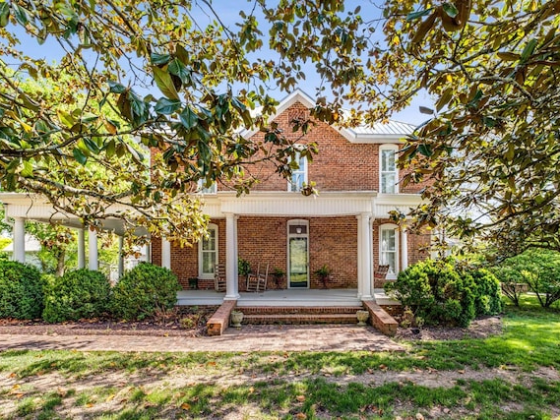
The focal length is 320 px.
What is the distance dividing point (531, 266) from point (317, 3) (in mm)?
13109

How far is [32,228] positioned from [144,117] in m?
23.6

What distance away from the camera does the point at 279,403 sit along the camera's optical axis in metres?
4.29

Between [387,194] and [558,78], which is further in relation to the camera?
[387,194]

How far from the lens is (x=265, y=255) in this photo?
13439mm

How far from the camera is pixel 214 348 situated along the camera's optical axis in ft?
22.3

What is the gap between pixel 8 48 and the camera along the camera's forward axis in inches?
197

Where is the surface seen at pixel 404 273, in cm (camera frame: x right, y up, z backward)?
(361, -186, -929)

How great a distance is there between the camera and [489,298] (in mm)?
10061

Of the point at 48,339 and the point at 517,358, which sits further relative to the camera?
the point at 48,339

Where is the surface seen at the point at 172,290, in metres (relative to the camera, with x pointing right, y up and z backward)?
(-3.22, -2.43, -9.94)

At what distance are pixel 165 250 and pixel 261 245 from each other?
379 centimetres

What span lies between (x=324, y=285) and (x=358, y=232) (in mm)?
3766

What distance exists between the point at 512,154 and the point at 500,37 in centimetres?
112

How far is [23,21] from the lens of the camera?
2.10m

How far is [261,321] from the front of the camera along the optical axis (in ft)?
31.4

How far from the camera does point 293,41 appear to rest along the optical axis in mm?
3579

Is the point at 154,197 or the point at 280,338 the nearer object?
the point at 154,197

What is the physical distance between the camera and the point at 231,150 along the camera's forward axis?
2923 millimetres

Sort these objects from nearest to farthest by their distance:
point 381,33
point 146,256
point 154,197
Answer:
point 154,197, point 381,33, point 146,256

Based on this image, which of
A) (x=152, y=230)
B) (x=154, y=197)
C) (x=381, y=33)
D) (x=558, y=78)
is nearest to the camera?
(x=558, y=78)

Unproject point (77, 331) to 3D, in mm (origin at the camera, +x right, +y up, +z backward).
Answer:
(-4938, -2981, -8168)

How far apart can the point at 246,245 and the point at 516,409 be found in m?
10.4
